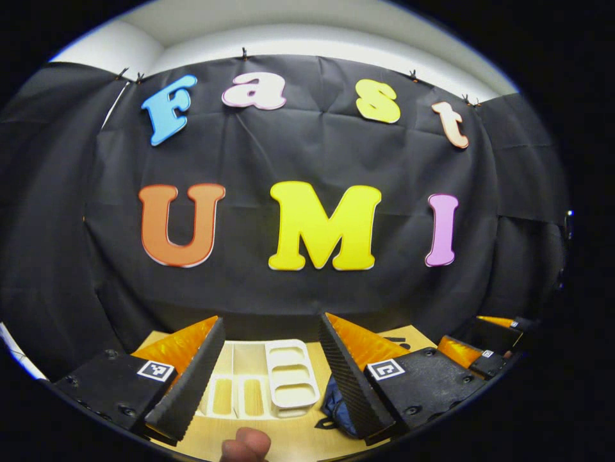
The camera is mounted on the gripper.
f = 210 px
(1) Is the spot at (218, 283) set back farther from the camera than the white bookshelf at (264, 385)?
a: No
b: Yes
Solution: b
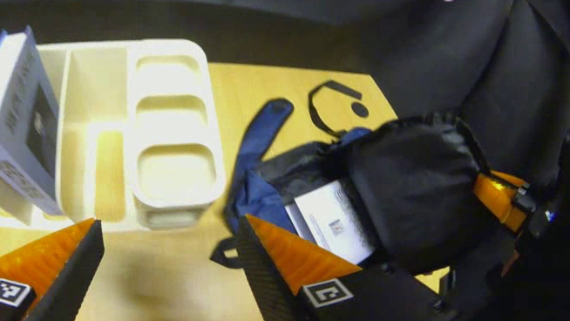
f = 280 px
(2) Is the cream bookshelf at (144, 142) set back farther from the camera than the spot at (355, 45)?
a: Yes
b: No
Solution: b
